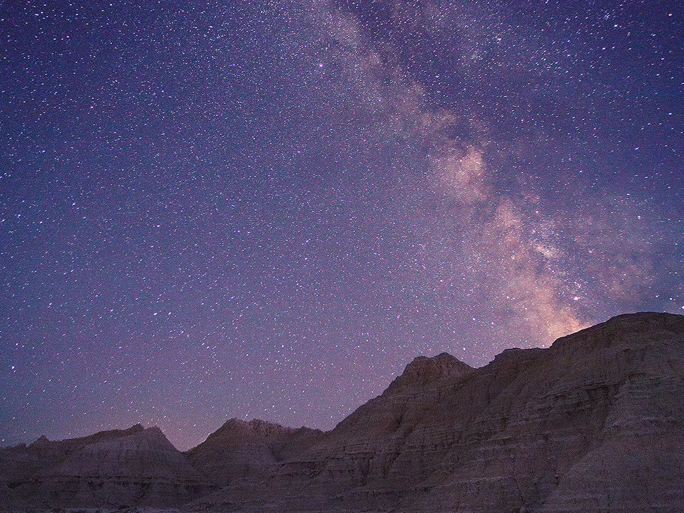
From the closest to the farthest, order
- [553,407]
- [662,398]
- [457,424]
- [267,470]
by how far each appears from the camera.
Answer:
[662,398], [553,407], [457,424], [267,470]

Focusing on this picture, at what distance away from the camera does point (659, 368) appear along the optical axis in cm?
3572

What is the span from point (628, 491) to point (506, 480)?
36.6ft

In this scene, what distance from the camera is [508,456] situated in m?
39.4

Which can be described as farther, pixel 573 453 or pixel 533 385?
pixel 533 385

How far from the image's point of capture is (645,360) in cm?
3761

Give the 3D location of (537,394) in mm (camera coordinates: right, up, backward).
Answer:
(16916, -12028, -43836)

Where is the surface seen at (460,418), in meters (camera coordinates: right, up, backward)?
(13.04, -18.11, -55.59)

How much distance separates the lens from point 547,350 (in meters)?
53.0

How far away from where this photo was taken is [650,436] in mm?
30005

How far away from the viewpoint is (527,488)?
3517cm

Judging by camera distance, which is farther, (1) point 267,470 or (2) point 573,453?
(1) point 267,470

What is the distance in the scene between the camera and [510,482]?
36.6 meters

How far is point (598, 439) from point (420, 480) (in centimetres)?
2351

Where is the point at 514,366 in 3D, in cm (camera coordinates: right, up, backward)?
(1942, -1251, -5699)

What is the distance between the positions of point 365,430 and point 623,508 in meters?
45.8

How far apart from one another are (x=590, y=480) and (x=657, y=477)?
3.36 m

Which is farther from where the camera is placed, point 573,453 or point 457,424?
point 457,424

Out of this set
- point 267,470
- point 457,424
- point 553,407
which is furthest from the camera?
point 267,470

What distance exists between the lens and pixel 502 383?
56.0 metres

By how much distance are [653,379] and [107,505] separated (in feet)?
259

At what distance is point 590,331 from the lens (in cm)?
4685

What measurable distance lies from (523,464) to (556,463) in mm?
2686
